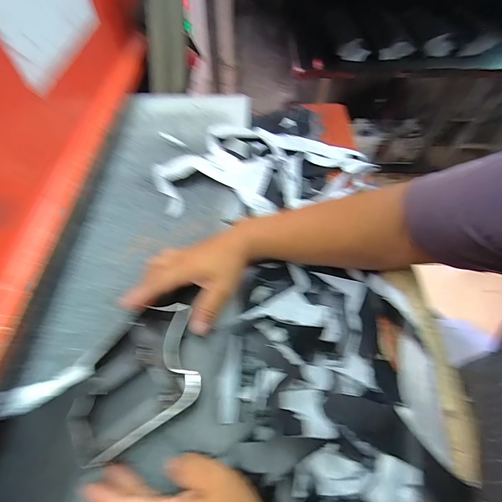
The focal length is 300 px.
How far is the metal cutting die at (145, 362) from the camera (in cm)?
30.9
